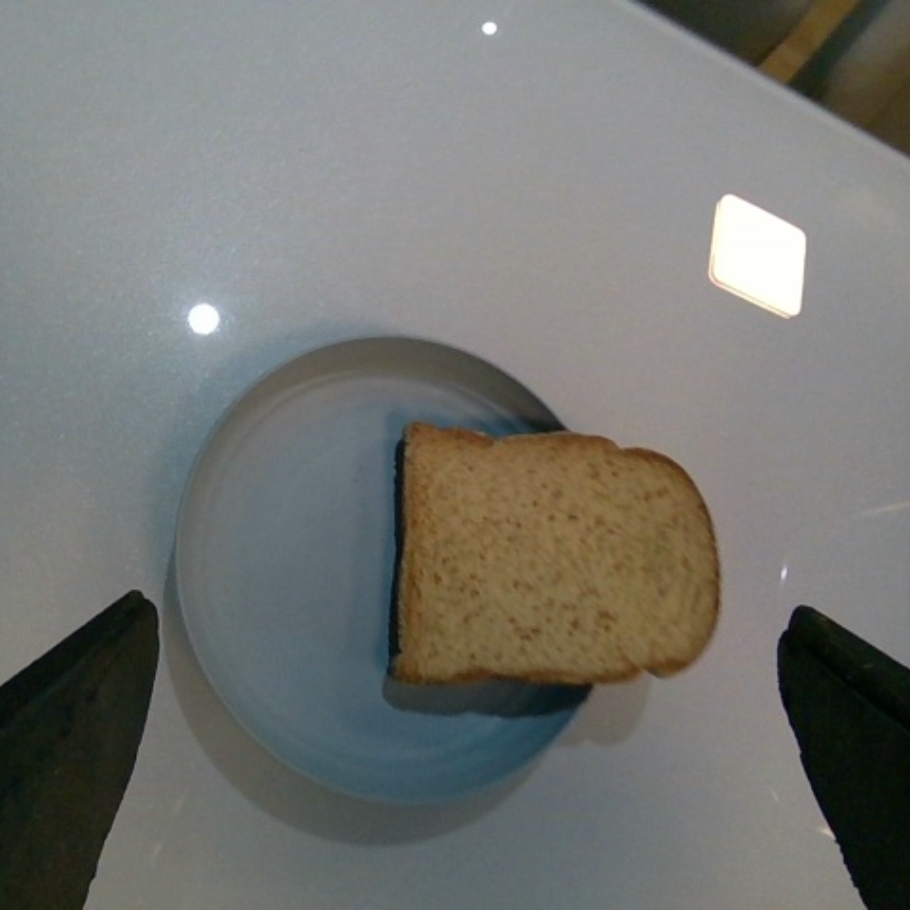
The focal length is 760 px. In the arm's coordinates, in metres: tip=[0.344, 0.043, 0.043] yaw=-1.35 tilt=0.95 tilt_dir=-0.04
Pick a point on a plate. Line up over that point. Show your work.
Plate: pixel (273, 571)
Spot straight below the gripper: (211, 717)
Gap right in the image ~ 0.019 m
Gap up in the image ~ 0.059 m
Image right, in the arm's axes = (cos(yaw), sin(yaw)) = (cos(-1.35), sin(-1.35)) = (0.219, -0.976)
Image up, in the arm's axes = (-sin(yaw), cos(yaw)) = (0.976, 0.219)
Move = gap right * image right + gap up * image up = 0.019 * (0.219, -0.976) + 0.059 * (0.976, 0.219) = (0.062, -0.006) m
New position = tip + move = (0.344, 0.043) + (0.062, -0.006) = (0.406, 0.037) m
Distance to move = sqrt(0.062**2 + (-0.006)**2) = 0.062 m
Lined up to begin with (within 0.02 m)? 0.062 >= 0.02, so no
